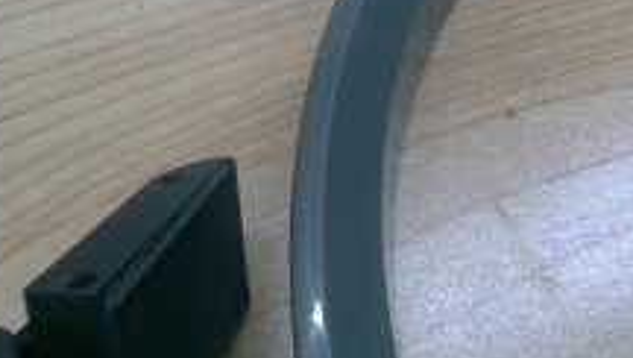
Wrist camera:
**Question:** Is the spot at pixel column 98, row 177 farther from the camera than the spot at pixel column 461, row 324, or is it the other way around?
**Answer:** The spot at pixel column 98, row 177 is farther.

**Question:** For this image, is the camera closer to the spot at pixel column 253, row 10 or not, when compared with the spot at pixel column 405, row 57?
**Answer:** No.

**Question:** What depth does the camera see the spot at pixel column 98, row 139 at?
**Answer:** 12.7 cm.

